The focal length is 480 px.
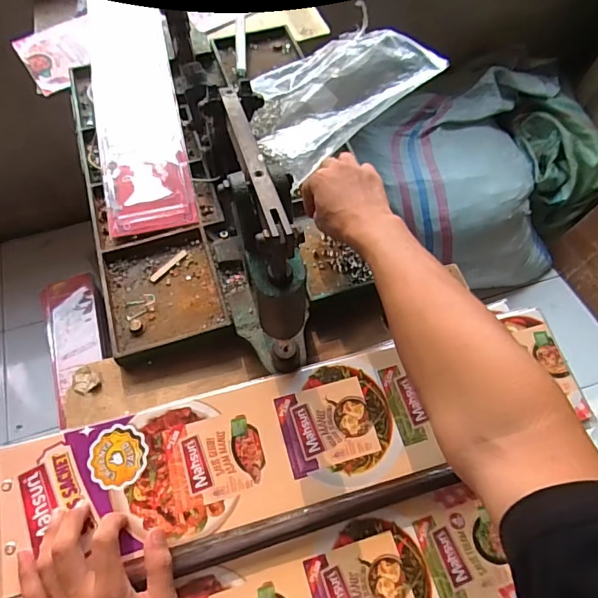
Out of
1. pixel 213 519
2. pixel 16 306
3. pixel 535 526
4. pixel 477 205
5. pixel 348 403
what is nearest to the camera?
pixel 535 526

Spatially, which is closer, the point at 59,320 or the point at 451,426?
the point at 451,426

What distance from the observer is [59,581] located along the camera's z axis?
1.282 ft

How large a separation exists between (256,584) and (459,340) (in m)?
0.307

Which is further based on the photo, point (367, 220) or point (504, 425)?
point (367, 220)

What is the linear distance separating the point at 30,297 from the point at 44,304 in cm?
18.5

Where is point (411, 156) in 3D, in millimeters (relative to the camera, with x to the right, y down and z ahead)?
(305, -385, 1301)

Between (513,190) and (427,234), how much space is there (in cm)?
25.2

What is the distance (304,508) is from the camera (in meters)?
0.454

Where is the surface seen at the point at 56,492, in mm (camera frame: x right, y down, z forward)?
(-223, 178, 445)

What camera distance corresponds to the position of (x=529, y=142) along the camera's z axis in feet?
4.741

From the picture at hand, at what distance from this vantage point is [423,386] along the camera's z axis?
0.340 metres

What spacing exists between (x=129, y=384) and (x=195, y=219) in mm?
222

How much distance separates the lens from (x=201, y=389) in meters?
0.537

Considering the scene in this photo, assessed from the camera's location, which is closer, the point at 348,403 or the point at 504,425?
the point at 504,425

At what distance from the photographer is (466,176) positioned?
1232 millimetres

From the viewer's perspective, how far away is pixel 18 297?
1.466 meters

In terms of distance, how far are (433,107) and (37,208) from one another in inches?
49.04

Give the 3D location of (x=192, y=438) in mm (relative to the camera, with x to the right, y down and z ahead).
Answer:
(-104, 137, 471)

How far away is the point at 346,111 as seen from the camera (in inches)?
26.65

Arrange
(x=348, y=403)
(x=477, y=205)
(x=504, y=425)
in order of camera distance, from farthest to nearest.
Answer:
(x=477, y=205) > (x=348, y=403) > (x=504, y=425)

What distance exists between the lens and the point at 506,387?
287 mm

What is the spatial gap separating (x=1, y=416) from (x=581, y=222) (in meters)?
1.694
